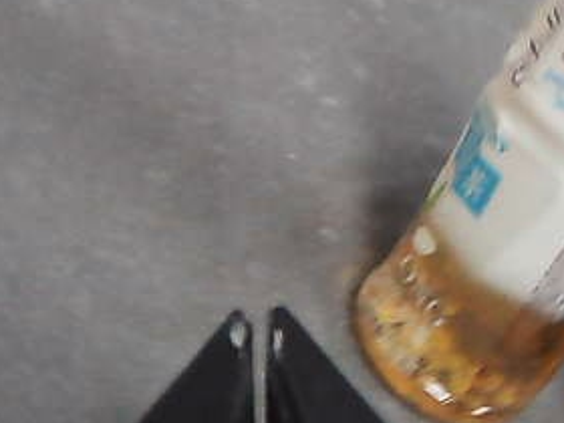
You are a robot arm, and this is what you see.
The point at (x=13, y=57) vs the point at (x=514, y=202), which is nearer the lens?
=> The point at (x=514, y=202) sits closer.
Give the depth of the point at (x=355, y=313) relative to the camera. Give it in cm.
=> Somewhere near 33 centimetres.
Is the point at (x=315, y=401) in front of the point at (x=389, y=311), as seen from the camera?
=> Yes
What's the depth to the point at (x=526, y=162)? Give it in cm.
=> 25 centimetres, roughly.
Give me the direct distance from the point at (x=389, y=311) to the point at (x=526, y=162). Give it in cm.
=> That's roughly 8 centimetres.
